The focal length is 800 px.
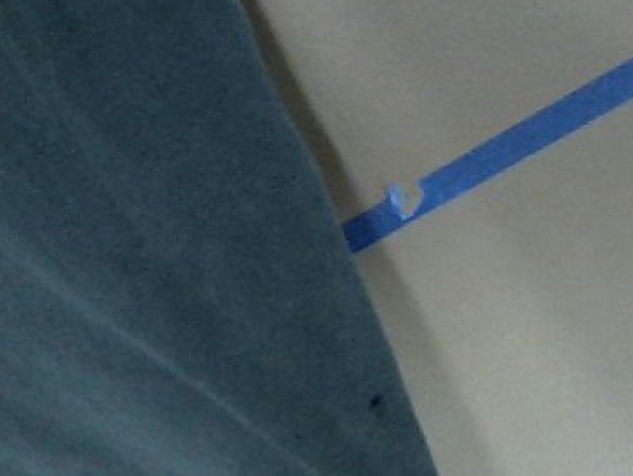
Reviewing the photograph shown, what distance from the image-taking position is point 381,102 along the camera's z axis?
0.24 meters

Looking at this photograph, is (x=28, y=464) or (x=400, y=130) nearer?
(x=400, y=130)

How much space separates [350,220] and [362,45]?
0.174 feet

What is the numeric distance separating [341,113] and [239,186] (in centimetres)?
3.7

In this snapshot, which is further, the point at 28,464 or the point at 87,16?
the point at 28,464

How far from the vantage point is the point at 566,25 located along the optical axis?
0.22 m

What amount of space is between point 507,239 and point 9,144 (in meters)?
0.15

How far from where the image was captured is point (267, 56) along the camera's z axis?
9.54 inches

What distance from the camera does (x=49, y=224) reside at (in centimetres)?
25.5

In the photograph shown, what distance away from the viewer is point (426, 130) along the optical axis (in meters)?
0.23

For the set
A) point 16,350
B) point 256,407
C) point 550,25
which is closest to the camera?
point 550,25

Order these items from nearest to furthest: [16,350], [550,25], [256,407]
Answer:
[550,25]
[256,407]
[16,350]

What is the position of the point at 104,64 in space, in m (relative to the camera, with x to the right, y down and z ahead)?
(-0.063, -0.052, 0.244)

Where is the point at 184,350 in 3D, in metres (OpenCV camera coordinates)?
(-0.039, 0.033, 0.245)

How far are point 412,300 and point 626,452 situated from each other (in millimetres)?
80

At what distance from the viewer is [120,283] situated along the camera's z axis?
9.81 inches

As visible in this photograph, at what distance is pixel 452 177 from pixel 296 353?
0.07 meters

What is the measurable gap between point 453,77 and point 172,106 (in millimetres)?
84

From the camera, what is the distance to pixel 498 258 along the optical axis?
23.7 cm

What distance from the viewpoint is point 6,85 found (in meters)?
0.25

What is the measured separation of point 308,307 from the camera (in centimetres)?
23.5

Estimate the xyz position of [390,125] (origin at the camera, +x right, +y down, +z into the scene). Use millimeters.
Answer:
(22, -34, 237)
